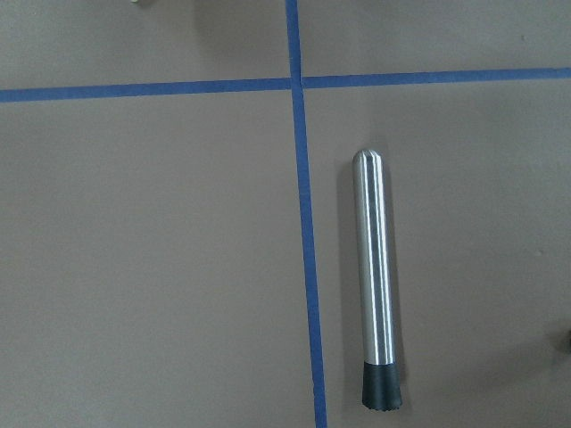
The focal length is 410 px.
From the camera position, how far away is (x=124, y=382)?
0.34 m

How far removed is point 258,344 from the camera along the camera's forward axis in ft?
1.13

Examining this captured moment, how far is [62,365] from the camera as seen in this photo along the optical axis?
33.1 cm

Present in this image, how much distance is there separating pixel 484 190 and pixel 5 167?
399 mm

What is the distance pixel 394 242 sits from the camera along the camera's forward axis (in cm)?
35.7

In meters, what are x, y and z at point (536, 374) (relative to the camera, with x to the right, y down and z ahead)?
(0.223, 0.141, 0.367)

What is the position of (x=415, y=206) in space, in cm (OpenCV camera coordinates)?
(11.2, -0.9, 35.8)

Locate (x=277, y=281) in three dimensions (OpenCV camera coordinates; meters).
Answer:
(-0.007, 0.054, 0.347)

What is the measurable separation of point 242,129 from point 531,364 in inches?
12.85

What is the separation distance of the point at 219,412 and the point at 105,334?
113 millimetres

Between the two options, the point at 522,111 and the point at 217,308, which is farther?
the point at 522,111

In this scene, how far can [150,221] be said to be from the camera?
0.34 m

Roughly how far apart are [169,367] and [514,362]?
0.30m

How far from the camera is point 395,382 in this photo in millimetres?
336

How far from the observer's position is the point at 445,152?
1.185 ft

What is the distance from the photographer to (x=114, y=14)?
336 mm

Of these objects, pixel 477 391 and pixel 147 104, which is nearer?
pixel 147 104

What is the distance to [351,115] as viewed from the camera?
35.4cm

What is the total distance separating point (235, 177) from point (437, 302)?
204mm

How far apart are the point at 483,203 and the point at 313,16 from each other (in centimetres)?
21.8
